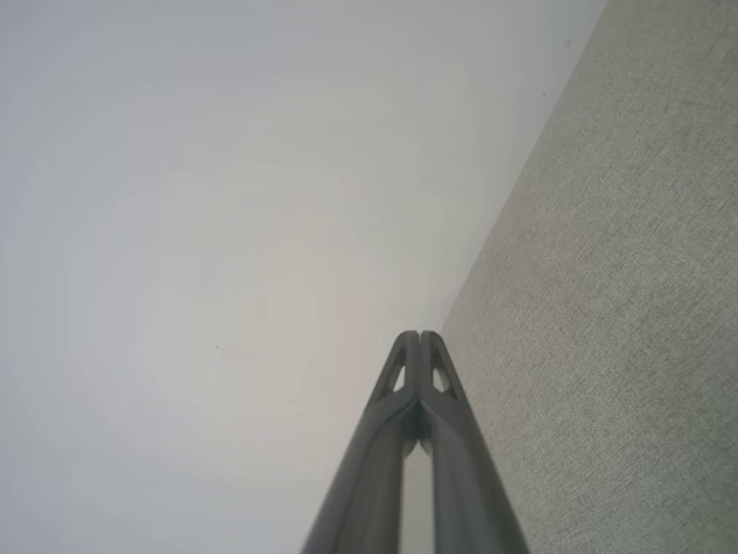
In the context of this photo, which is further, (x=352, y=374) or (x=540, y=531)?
(x=352, y=374)

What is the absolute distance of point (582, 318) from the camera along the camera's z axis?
19.5 cm

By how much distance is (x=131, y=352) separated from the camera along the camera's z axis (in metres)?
0.746

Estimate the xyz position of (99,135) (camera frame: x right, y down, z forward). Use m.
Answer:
(-0.368, -0.194, 0.575)

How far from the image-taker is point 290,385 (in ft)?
2.534

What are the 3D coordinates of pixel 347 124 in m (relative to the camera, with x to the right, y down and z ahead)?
(-0.028, -0.212, 0.552)

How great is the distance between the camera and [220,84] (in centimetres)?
53.9

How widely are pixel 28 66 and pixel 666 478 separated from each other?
29.89 inches

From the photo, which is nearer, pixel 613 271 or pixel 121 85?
pixel 613 271

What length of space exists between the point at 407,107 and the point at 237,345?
50.7cm

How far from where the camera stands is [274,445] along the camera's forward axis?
2.799ft

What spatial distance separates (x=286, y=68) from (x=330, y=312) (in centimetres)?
37.6

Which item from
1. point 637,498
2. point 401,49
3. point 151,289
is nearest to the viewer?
point 637,498

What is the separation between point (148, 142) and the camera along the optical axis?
22.72 inches

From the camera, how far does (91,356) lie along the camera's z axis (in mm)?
748

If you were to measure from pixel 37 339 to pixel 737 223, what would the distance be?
912mm

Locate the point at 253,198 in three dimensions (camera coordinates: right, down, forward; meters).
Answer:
(-0.171, -0.116, 0.606)

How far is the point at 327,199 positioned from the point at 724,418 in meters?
0.549

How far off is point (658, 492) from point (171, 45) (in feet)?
2.133

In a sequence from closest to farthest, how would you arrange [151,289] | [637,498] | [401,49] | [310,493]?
[637,498]
[401,49]
[151,289]
[310,493]

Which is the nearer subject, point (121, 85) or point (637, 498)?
point (637, 498)

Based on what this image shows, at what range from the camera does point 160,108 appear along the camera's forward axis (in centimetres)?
55.6

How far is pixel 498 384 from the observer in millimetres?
263
